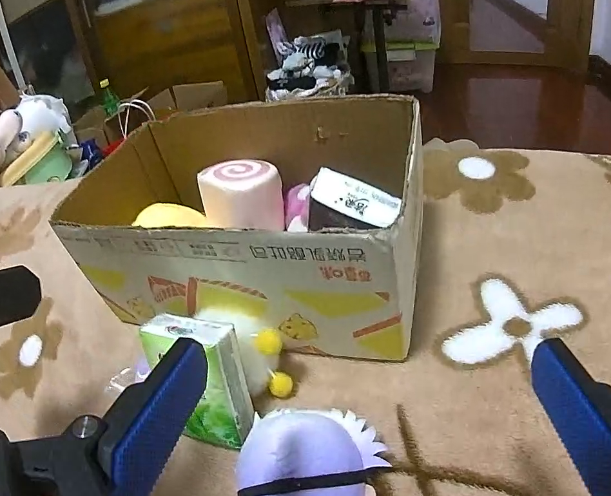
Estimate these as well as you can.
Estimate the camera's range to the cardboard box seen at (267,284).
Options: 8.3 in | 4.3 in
8.3 in
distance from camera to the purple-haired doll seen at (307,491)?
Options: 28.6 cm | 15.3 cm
15.3 cm
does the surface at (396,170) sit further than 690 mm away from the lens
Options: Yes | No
No
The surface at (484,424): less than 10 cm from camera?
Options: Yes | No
No
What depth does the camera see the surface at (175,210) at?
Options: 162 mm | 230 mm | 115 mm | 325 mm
325 mm
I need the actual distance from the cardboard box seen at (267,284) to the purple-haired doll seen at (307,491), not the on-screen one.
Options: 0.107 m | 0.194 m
0.107 m
